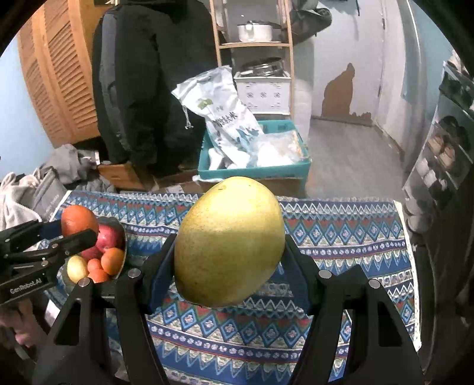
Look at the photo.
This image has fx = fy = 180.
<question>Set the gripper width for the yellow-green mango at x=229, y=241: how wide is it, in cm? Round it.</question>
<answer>About 6cm</answer>
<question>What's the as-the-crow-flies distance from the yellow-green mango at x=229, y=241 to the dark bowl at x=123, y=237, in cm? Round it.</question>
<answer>About 37cm</answer>
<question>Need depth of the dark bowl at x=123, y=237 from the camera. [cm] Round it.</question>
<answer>About 35cm</answer>
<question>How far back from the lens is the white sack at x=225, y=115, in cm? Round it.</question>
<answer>About 58cm</answer>
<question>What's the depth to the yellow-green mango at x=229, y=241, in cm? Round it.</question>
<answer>About 8cm</answer>
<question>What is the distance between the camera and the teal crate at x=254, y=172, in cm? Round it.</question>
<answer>About 54cm</answer>
